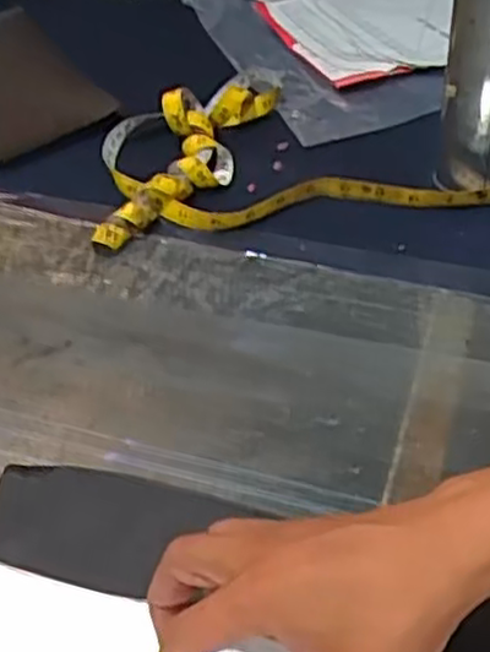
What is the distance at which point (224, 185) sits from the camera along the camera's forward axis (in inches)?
24.20

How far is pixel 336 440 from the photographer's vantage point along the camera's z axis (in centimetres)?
47.5

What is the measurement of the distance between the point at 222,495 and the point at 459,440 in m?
0.14

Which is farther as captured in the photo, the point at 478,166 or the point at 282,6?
the point at 282,6

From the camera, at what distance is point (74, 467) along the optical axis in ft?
1.57

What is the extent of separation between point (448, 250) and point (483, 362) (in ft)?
0.32

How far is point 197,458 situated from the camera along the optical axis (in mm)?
475

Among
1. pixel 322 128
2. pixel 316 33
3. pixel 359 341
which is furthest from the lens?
pixel 316 33

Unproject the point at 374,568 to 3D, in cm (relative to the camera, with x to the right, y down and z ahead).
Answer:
(5.1, 9.5, 32.9)

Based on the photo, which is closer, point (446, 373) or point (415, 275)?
point (446, 373)

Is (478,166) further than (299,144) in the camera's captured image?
No

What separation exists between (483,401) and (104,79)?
0.47m

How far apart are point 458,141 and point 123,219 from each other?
9.29 inches

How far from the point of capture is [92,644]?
15.99 inches

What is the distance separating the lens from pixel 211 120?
64.3cm

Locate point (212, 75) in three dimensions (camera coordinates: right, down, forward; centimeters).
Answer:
(-2.7, -21.5, 72.7)

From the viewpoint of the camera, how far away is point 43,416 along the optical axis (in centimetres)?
50.1

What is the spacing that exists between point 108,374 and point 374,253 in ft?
0.64

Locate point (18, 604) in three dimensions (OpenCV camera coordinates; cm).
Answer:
(-10.8, 13.5, 42.2)

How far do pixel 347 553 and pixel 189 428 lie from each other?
169 mm

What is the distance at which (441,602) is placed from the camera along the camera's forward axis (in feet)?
1.05

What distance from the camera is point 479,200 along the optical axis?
589 millimetres

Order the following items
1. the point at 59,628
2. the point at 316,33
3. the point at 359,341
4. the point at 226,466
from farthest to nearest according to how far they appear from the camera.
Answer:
the point at 316,33, the point at 359,341, the point at 226,466, the point at 59,628
